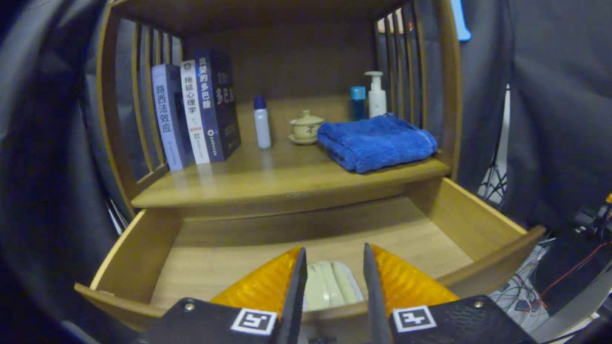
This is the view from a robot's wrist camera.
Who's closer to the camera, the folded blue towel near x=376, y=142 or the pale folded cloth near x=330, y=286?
the pale folded cloth
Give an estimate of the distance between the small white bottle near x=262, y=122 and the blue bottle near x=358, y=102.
about 9.3 inches
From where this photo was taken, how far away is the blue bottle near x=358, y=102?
about 21.7 inches
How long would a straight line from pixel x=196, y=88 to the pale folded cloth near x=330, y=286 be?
about 18.7 inches
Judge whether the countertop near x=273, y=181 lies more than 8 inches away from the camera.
yes
